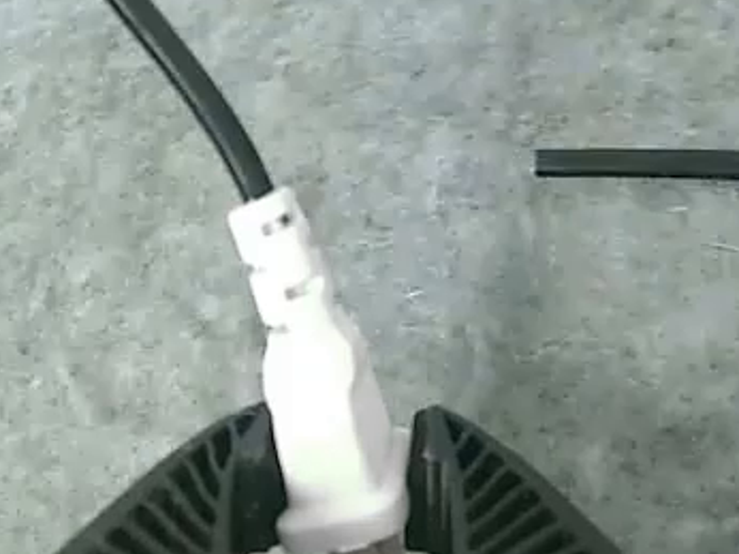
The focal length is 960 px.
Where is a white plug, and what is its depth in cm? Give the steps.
Position in the image: (338, 443)
Edge pixels: (274, 425), (386, 407)
Span in the image = sqrt((386 - 274)**2 + (425 - 407)**2) = 113 px
Actual span ~ 1.5 cm
Distance = focal length * actual span / span in the image = 960 * 1.5 / 113 = 12.7 cm
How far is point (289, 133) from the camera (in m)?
0.20
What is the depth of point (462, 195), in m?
0.18
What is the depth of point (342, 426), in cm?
11.9
